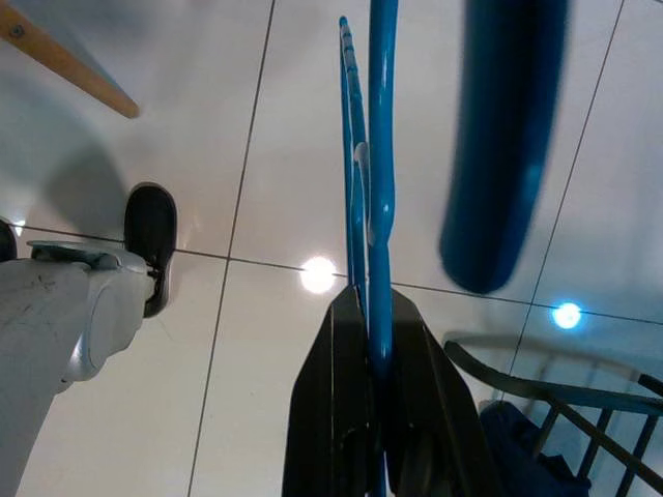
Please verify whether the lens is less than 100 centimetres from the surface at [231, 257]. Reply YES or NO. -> YES
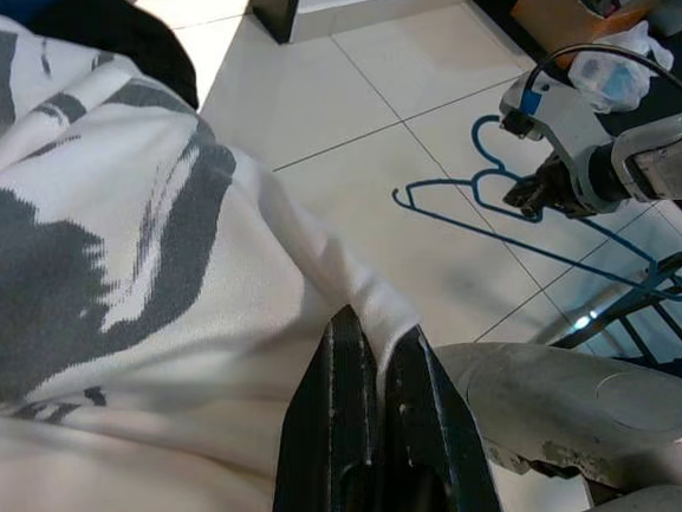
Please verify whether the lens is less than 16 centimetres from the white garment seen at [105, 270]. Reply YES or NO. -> YES
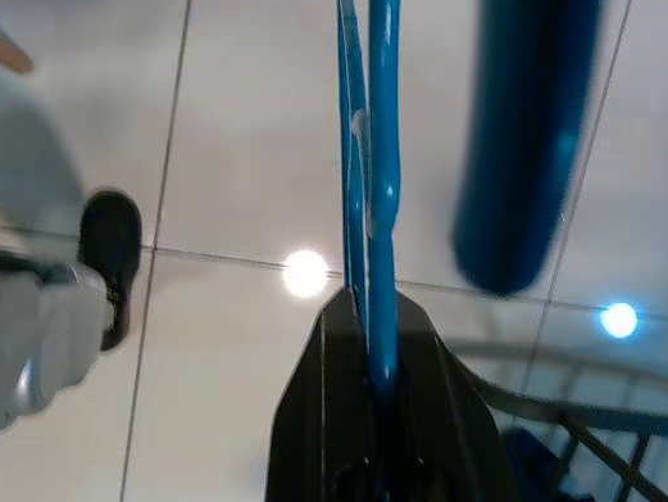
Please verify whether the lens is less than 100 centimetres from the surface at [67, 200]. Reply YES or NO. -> YES
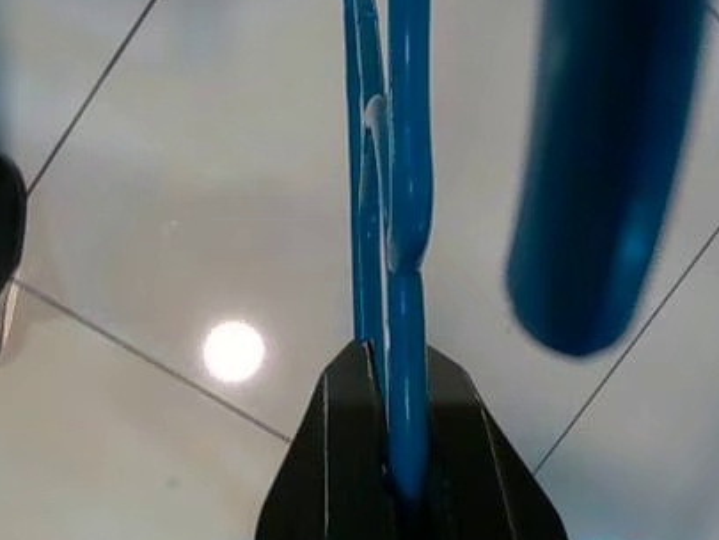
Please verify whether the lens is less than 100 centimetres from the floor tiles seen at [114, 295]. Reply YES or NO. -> YES
